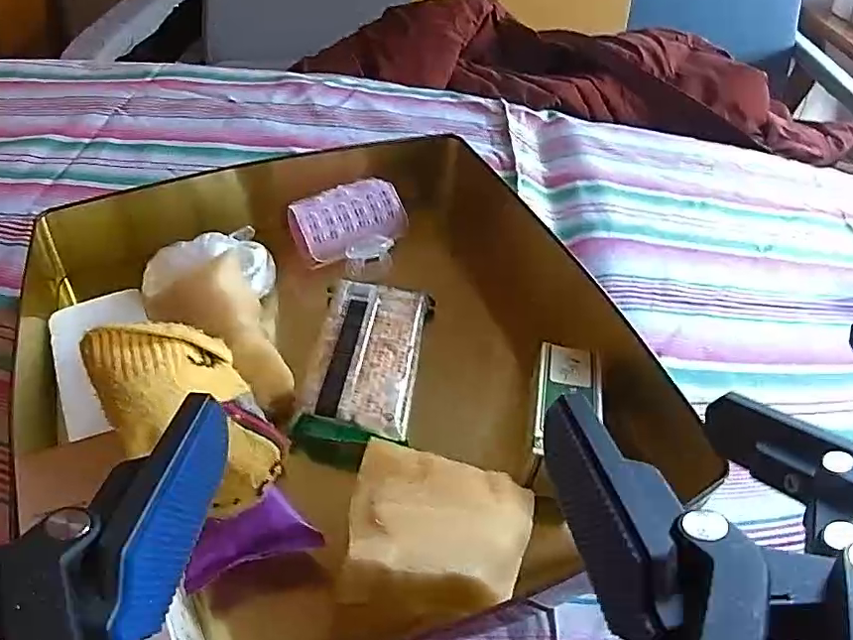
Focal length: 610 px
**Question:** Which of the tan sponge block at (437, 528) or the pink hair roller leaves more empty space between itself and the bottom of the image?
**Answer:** the pink hair roller

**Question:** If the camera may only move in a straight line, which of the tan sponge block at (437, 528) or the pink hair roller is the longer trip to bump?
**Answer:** the pink hair roller

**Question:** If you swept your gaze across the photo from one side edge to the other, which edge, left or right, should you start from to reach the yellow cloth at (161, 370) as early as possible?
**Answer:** left

